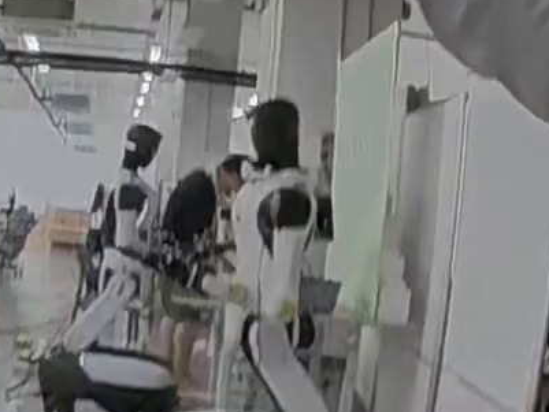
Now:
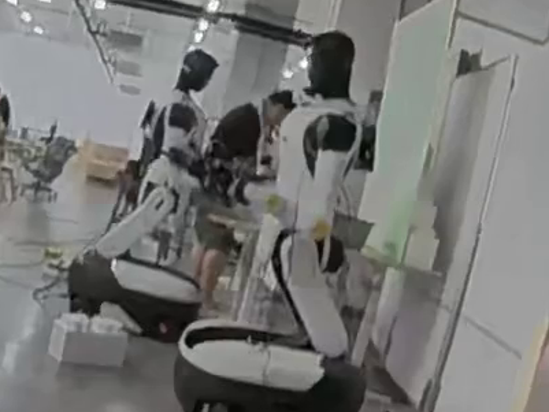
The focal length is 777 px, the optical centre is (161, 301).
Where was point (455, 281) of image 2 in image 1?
[432, 332]
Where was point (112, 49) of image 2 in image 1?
[61, 113]
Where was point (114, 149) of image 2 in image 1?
[75, 213]
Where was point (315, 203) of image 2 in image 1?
[278, 285]
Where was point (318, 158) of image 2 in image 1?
[274, 236]
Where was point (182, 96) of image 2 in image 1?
[130, 175]
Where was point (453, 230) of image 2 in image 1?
[424, 280]
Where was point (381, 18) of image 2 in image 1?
[322, 60]
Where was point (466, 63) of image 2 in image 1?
[414, 100]
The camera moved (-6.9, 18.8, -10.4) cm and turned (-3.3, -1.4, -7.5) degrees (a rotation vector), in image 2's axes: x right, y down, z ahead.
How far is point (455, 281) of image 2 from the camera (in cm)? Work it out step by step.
In image 1: (432, 332)
Lens distortion: too large to triangulate
Depth ≈ 343.7 cm
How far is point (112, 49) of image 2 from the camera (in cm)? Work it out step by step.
In image 1: (61, 113)
Lens distortion: too large to triangulate
Depth ≈ 685.3 cm
